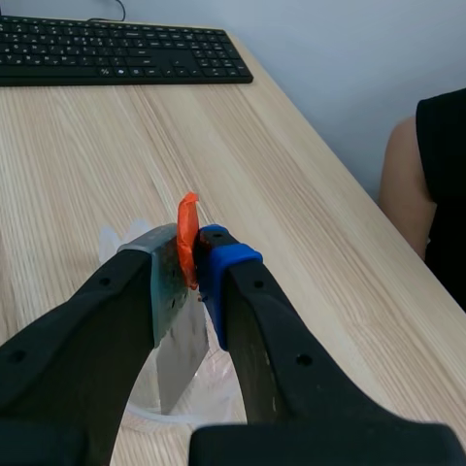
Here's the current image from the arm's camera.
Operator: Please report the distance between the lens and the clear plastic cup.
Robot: 0.260 meters
